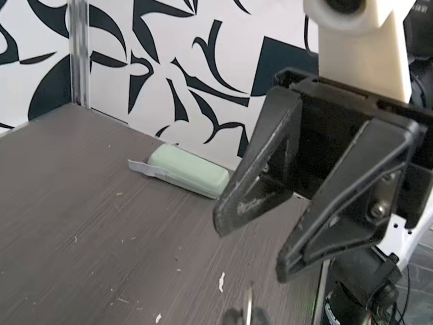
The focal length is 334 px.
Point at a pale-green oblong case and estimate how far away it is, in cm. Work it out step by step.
Location: (189, 174)
Endpoints: (173, 184), (185, 150)
Size in pixels = √((185 - 173)² + (184 - 150)²) = 36 px
Physical size ≈ 7.7 cm
Distance from the camera = focal length × physical size / size in pixels = 334 × 7.7 / 36 = 71.4 cm
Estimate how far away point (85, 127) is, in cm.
81.4
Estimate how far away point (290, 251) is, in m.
0.133
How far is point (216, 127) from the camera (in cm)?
85.2
